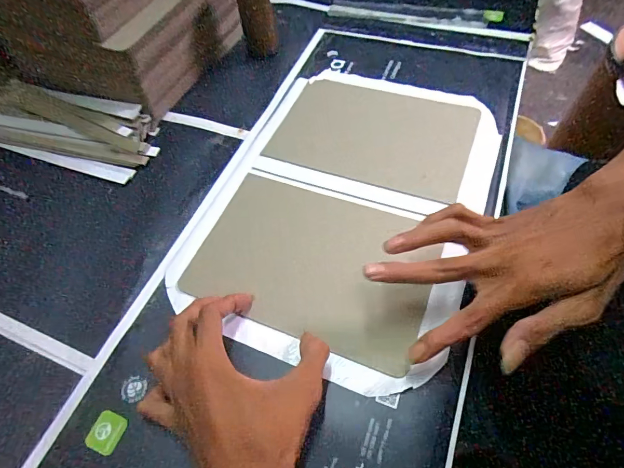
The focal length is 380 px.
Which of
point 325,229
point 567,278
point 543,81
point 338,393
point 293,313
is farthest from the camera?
point 543,81

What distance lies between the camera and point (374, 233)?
36.1 centimetres

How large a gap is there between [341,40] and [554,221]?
0.404m

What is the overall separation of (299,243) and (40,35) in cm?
36.7

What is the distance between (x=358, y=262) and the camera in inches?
13.67

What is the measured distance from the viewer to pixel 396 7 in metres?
0.574

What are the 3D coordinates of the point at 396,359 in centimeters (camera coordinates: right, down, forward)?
(6.6, 9.8, 29.8)

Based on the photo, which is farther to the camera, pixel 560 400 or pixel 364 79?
pixel 364 79

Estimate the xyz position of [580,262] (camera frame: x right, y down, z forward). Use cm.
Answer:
(17.5, 1.8, 24.8)

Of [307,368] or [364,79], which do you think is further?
[364,79]

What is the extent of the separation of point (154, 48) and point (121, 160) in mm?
137

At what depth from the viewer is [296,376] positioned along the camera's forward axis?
0.262m

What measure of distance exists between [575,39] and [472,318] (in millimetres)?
2073

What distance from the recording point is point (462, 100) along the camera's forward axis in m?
0.442

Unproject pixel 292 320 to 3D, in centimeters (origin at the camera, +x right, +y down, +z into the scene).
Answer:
(-1.7, 7.4, 32.4)

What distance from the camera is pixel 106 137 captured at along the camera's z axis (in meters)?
0.442

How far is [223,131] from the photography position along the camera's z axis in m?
0.455

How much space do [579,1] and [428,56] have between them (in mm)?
1658

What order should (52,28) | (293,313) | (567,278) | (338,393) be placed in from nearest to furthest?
(567,278)
(338,393)
(293,313)
(52,28)

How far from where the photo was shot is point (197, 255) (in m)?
0.360

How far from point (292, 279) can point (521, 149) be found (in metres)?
0.334

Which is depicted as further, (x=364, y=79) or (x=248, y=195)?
(x=364, y=79)

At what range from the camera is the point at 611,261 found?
0.251 m
